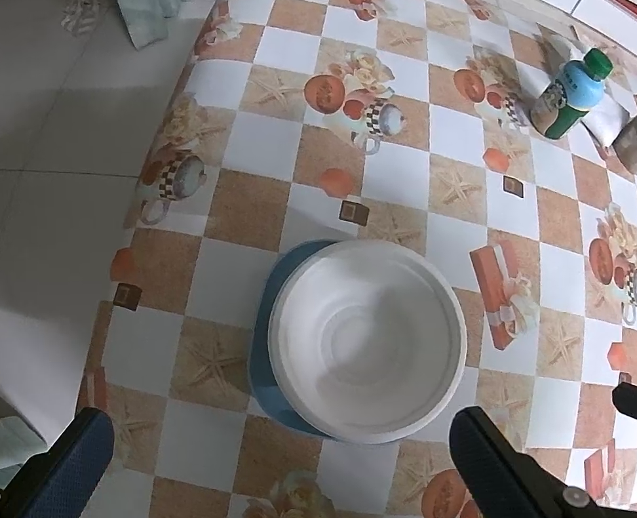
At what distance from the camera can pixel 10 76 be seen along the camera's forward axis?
1010 mm

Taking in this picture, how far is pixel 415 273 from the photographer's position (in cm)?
27.5

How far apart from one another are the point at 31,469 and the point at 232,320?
0.785 feet

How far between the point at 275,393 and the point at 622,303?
1.263 feet

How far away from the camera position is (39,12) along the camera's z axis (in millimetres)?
1117

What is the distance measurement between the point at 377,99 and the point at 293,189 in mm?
140

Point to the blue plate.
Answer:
[260, 360]

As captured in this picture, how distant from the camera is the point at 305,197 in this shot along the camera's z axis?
0.346m

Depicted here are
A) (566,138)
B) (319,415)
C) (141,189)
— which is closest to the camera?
(319,415)

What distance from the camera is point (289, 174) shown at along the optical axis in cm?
35.0

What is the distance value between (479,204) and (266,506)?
327 mm

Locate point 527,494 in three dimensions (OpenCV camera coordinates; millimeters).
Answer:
(47, 49, 68)

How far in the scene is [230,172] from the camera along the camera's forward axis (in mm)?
341

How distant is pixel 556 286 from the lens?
35.0cm

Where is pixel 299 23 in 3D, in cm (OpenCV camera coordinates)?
(-1.5, -27.4, 41.0)

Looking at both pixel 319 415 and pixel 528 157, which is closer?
pixel 319 415

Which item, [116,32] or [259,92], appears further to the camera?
[116,32]

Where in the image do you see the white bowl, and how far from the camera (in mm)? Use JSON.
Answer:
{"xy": [366, 341], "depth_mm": 292}

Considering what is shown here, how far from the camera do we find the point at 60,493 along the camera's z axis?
0.068 metres
